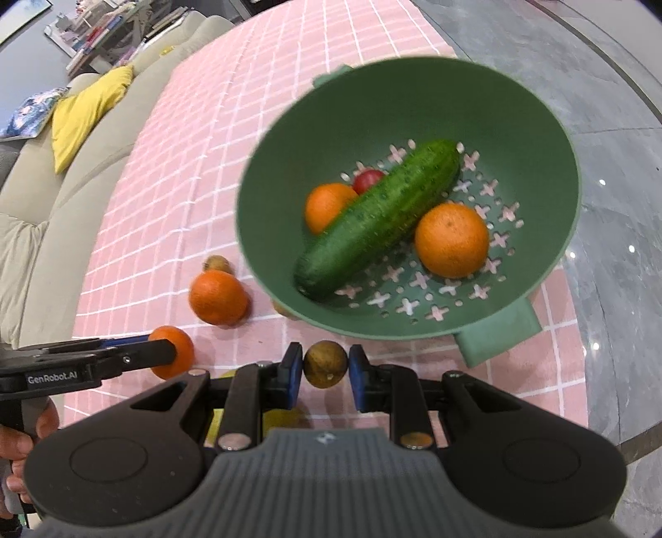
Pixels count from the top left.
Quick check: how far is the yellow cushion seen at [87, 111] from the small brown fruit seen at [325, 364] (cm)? 135 cm
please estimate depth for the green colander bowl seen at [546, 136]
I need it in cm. 13 cm
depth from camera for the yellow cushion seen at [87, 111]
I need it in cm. 81 cm
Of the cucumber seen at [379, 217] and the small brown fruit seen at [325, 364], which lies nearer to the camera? The small brown fruit
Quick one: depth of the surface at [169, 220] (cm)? 35 cm
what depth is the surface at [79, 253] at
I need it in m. 0.48 m
